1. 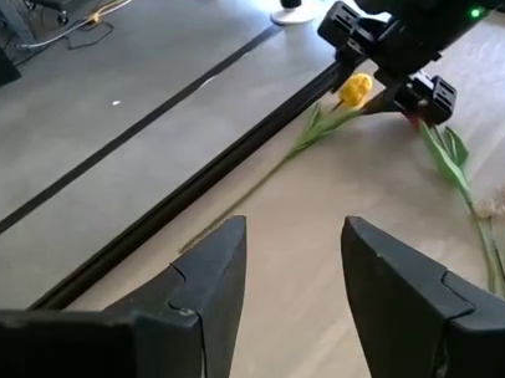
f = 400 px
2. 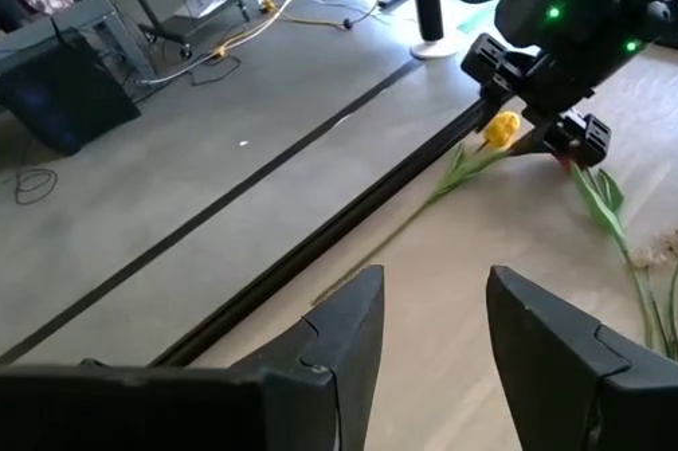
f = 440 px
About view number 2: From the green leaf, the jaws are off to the left as seen in the photo.
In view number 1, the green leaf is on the right.
